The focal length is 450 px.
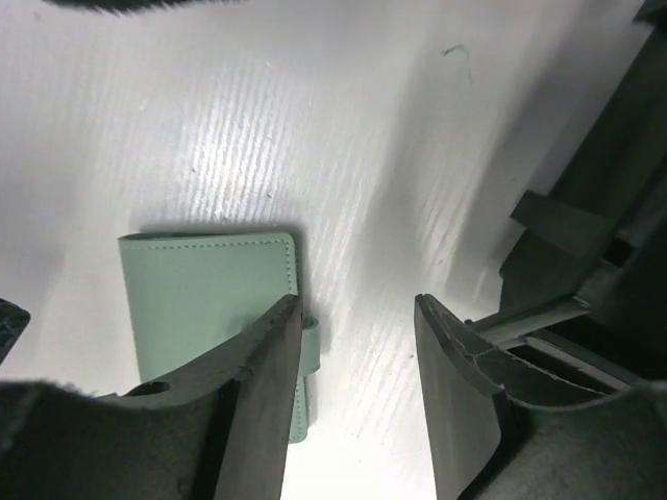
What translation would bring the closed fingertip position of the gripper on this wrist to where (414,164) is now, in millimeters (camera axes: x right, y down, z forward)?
(27, -54, 42)

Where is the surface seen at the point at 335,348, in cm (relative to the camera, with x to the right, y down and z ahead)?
(0.1, 4.7, 21.5)

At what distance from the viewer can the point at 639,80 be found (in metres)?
0.160

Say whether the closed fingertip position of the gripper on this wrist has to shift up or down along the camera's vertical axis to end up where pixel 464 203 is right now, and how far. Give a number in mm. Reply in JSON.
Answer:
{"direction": "up", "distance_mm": 38}

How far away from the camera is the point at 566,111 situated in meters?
0.182

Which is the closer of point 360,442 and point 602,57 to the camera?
point 602,57

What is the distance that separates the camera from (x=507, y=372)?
3.16 inches

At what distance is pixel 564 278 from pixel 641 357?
11.0 centimetres

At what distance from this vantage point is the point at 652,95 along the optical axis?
0.141 m

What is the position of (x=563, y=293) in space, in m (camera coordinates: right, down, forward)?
(0.068, 0.013, 0.128)

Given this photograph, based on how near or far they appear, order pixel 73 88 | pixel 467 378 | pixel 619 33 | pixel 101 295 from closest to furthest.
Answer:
pixel 467 378
pixel 619 33
pixel 73 88
pixel 101 295

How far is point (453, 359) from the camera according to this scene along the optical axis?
8.8cm

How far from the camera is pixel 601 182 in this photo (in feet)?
0.493

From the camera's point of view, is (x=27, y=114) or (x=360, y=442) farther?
(x=360, y=442)

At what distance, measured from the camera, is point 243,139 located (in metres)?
0.194

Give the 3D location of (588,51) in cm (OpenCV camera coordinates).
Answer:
(10.3, -8.1, 17.5)

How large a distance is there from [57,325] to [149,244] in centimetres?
7.4

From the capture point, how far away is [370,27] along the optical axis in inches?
7.06

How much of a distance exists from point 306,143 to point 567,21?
4.56 inches

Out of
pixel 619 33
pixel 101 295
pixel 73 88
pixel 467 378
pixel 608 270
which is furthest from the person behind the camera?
pixel 101 295

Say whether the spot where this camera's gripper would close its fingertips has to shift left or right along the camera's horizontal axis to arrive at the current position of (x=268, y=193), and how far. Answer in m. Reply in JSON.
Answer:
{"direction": "left", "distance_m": 0.036}

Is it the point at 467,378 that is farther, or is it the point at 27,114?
the point at 27,114

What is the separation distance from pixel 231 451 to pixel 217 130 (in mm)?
153

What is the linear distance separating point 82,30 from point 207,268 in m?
0.108

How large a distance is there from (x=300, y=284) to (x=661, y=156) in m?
0.142

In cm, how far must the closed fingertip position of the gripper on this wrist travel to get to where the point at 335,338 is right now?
7.0

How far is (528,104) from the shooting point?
182 millimetres
